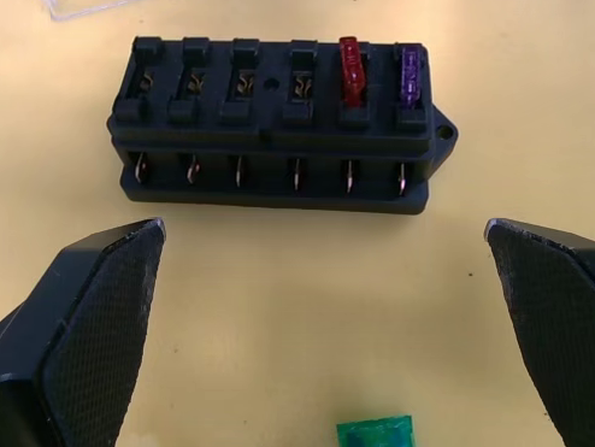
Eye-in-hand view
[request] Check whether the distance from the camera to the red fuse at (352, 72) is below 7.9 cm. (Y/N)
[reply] N
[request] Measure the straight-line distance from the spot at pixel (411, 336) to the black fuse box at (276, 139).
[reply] Approx. 6.1 cm
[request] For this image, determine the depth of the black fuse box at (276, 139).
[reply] Approx. 12.3 cm
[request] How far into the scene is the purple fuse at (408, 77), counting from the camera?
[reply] Approx. 12.3 cm
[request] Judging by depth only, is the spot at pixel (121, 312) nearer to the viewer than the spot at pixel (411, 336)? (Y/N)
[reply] Y
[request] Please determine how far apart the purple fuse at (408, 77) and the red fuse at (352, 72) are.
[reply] Approx. 1.5 cm
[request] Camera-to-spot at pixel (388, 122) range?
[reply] Approx. 12.1 cm
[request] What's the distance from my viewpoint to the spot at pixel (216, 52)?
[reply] Approx. 13.5 cm
